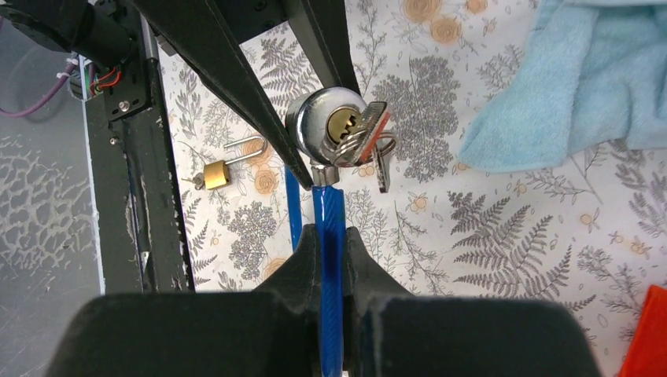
As for point (434, 211) and point (270, 179), the farther away is point (270, 179).
The depth of point (126, 88) is 451 millimeters.
Between point (32, 36) and point (205, 74), the one closer to the camera is point (205, 74).
From the viewpoint of this photo, point (104, 217) is 436 millimeters away.
Point (32, 36) lies at a distance from point (115, 135) of about 131 millimeters.
